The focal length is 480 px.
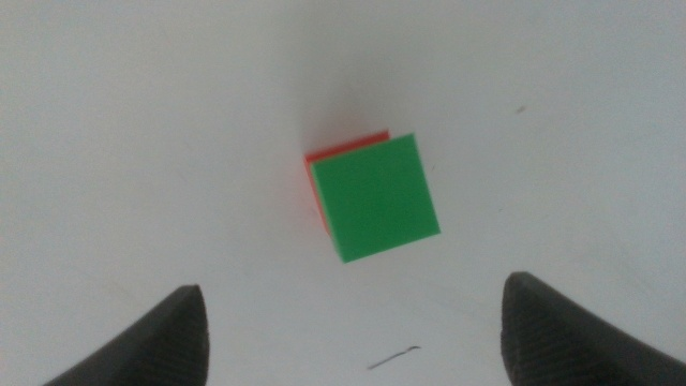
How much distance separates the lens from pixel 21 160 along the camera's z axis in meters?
0.304

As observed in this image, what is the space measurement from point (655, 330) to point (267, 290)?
0.902 feet

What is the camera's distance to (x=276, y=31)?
1.036ft

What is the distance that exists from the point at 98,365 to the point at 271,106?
0.251 metres

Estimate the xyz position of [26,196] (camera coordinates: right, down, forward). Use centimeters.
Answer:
(-20.1, 0.1, 30.5)

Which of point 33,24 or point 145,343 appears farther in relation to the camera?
point 33,24

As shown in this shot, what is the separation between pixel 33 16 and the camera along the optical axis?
0.983ft

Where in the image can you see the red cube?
[321, 158]

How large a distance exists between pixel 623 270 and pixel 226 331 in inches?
10.90

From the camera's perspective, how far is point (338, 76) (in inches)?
12.69

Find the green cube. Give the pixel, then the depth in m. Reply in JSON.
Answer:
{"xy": [376, 197], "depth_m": 0.225}

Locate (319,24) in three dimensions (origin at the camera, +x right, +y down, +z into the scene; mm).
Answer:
(-19, -112, 319)

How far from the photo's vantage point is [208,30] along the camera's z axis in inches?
12.24

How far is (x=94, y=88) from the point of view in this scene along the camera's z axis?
1.003 feet

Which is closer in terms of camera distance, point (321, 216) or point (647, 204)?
point (321, 216)

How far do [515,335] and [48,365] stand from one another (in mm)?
310

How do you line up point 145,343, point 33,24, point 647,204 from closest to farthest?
point 145,343 → point 33,24 → point 647,204

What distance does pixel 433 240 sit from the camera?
13.00 inches

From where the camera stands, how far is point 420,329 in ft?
1.083
